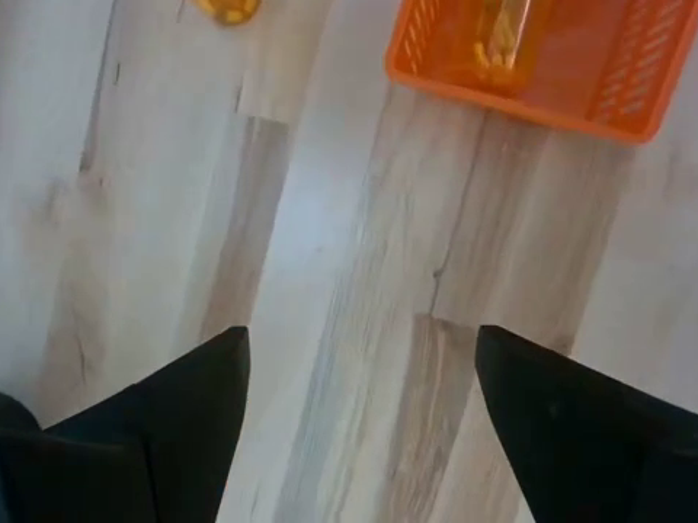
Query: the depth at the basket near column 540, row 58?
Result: 247 mm
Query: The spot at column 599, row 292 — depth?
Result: 252 mm
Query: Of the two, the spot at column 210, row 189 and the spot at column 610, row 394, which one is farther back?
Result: the spot at column 210, row 189
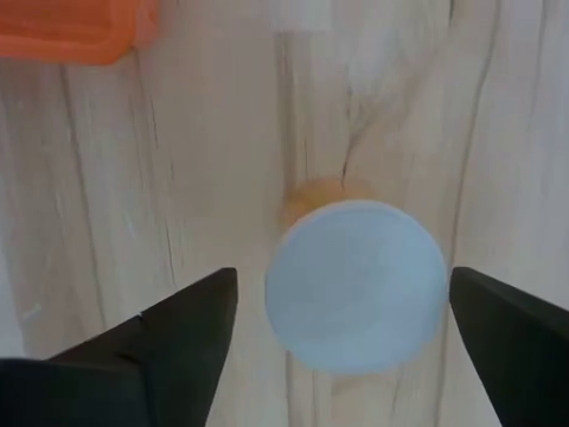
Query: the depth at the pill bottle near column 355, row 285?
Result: 91 mm
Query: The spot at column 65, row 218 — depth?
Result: 157 mm
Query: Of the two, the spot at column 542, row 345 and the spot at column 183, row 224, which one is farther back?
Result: the spot at column 183, row 224
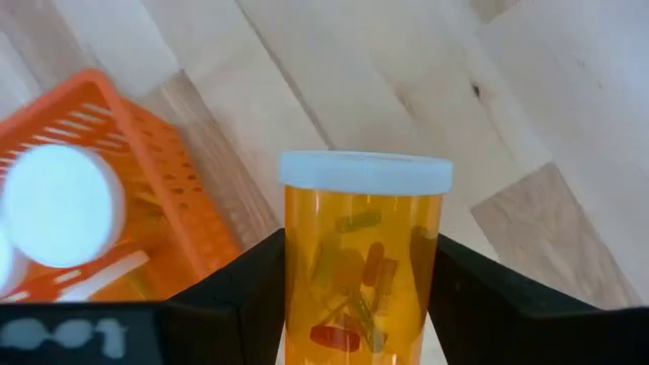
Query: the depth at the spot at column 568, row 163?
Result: 159 mm
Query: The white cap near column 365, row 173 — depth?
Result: 71 mm
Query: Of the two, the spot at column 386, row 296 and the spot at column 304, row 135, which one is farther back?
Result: the spot at column 304, row 135
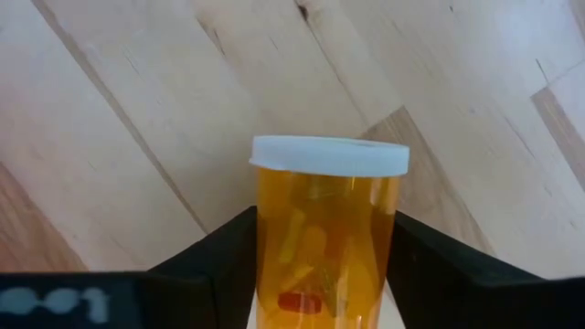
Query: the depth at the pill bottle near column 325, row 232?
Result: 75 mm
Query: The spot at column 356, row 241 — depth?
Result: 76 mm
